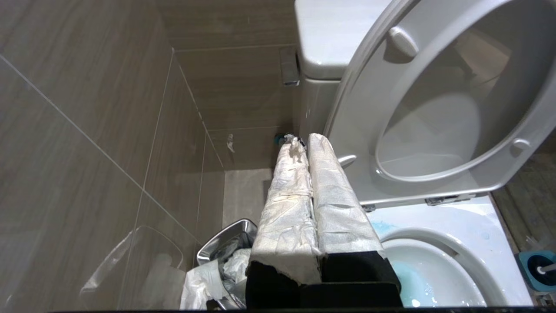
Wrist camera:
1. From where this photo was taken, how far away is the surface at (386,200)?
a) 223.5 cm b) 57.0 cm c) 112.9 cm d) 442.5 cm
b
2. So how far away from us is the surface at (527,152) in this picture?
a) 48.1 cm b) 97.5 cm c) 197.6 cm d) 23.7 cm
a
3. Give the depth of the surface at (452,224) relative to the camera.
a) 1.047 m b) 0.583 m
b
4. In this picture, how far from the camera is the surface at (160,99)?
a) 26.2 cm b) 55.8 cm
b
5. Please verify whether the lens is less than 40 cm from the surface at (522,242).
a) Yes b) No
b
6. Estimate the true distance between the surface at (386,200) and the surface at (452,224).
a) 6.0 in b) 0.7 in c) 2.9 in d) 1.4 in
a
